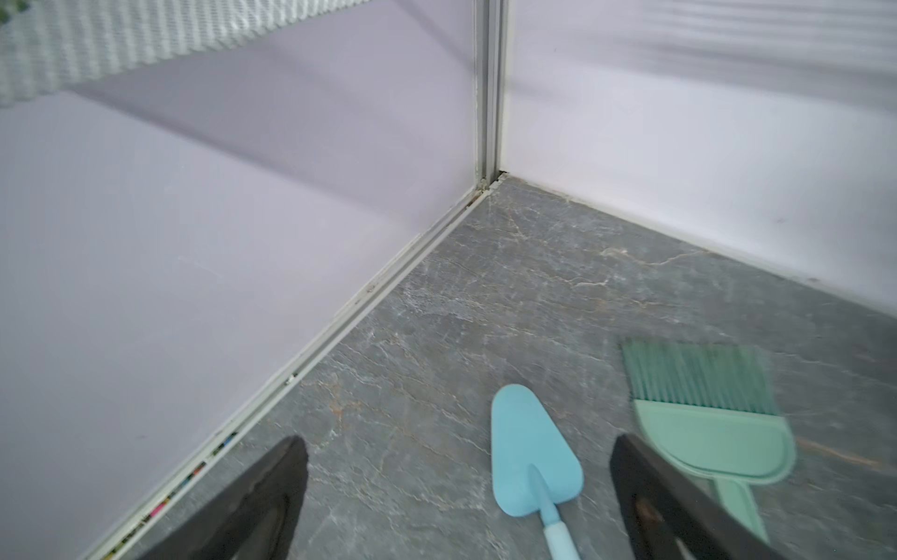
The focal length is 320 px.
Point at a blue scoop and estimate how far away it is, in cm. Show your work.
Pixel: (537, 469)
Edge pixels: (492, 472), (582, 472)
Apparent size = 582 - 492 = 90 px
Physical size ≈ 7.3 cm
Depth = focal length * physical size / apparent size = 320 * 7.3 / 90 = 26.0 cm
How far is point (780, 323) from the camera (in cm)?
34.1
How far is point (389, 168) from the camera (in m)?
0.410
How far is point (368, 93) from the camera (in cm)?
34.5
